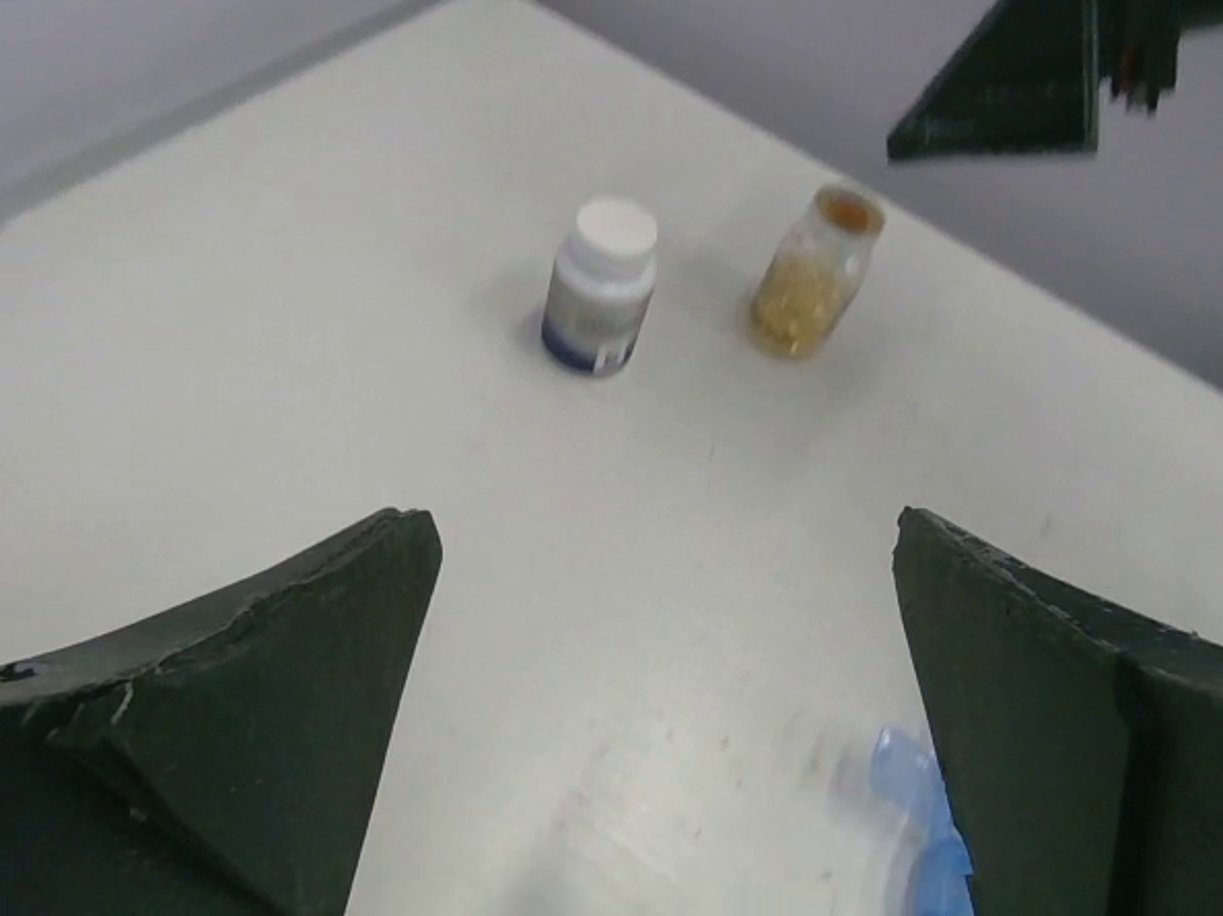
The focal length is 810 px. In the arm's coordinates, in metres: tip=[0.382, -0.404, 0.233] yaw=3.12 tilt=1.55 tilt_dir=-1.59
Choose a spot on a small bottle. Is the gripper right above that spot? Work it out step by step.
Small bottle: pixel (604, 276)
Spot straight below the gripper: (535, 804)
Gap right in the picture ≈ 0.000 m
Gap up in the picture ≈ 0.208 m
Picture right, in the arm's axes = (cos(yaw), sin(yaw)) = (cos(3.12), sin(3.12)) = (-1.000, 0.022)
Picture up, in the arm's axes = (-sin(yaw), cos(yaw)) = (-0.022, -1.000)
Move = gap right * picture right + gap up * picture up = 0.000 * (-1.000, 0.022) + 0.208 * (-0.022, -1.000) = (-0.005, -0.208) m
Goal = tip + move = (0.382, -0.404) + (-0.005, -0.208) = (0.377, -0.612) m
Distance to move = sqrt((-0.005)^2 + (-0.208)^2) = 0.208 m
Lined up (within 0.02 m)? 0.208 >= 0.02, so no
